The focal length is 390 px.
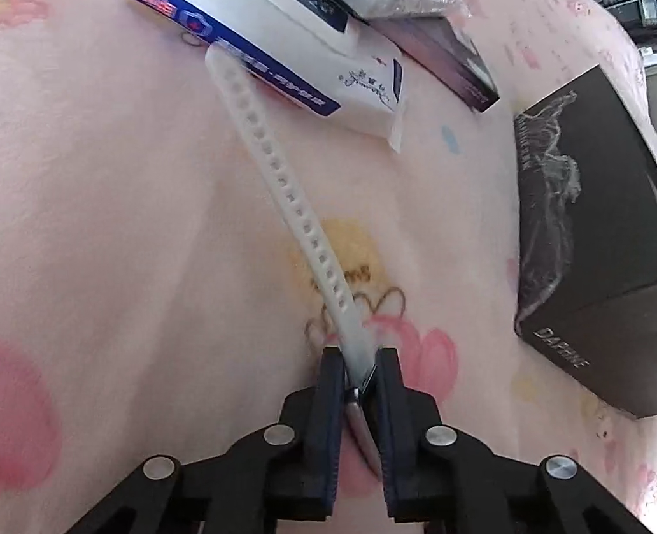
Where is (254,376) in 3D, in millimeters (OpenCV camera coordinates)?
(-21, 31, 106)

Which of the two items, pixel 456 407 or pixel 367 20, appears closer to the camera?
pixel 456 407

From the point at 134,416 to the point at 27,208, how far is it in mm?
55

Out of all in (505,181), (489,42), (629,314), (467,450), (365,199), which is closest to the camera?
(467,450)

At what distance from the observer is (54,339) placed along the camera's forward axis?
2.75 inches

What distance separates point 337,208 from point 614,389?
1.019 feet

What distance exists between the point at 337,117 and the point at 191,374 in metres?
0.114

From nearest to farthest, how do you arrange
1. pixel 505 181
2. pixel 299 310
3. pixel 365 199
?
1. pixel 299 310
2. pixel 365 199
3. pixel 505 181

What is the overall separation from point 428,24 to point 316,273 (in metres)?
0.194

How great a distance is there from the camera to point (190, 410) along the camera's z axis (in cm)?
8.9

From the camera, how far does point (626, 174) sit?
19.5 centimetres

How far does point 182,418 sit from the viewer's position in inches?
3.41

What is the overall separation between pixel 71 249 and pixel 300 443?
0.224 ft

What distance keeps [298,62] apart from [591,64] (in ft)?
2.912

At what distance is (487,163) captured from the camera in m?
0.235

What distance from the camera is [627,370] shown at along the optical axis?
0.236 metres

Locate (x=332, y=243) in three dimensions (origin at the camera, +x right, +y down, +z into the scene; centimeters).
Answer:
(0.1, -0.8, 14.0)

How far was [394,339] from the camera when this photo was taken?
14.5 centimetres

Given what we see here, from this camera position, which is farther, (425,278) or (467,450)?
(425,278)

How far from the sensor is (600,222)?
201mm

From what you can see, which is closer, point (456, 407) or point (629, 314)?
point (456, 407)

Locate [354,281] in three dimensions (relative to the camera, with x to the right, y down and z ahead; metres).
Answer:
(0.009, 0.005, 0.141)

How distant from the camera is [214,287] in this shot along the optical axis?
10.5cm
